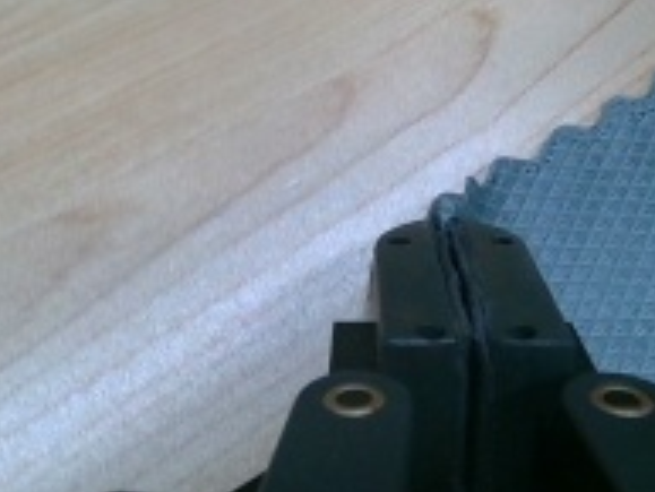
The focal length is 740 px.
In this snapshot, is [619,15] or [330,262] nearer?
[330,262]

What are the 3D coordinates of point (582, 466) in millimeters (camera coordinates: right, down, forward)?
(22, 19, 63)

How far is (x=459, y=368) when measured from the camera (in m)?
0.075

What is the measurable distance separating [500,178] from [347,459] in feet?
0.211

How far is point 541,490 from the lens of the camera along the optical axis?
0.242ft

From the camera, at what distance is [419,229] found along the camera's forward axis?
105 millimetres

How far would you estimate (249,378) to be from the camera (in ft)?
0.359

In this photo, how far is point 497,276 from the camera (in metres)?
0.085

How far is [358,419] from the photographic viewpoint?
6.8 centimetres

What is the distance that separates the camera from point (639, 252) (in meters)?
0.106

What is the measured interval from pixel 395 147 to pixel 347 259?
0.023 m

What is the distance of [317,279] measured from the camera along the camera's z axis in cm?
11.7

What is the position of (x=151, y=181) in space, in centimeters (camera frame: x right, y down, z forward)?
(-2.9, -1.1, 12.3)

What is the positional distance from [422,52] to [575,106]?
0.030 m

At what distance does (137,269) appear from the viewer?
11.6 cm

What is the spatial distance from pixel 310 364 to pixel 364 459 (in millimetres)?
48

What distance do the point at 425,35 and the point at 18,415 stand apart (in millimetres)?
96

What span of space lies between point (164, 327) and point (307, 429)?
0.051 m

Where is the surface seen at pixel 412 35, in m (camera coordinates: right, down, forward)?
(0.016, -0.040, 0.140)

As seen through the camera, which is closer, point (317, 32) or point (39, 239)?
point (39, 239)
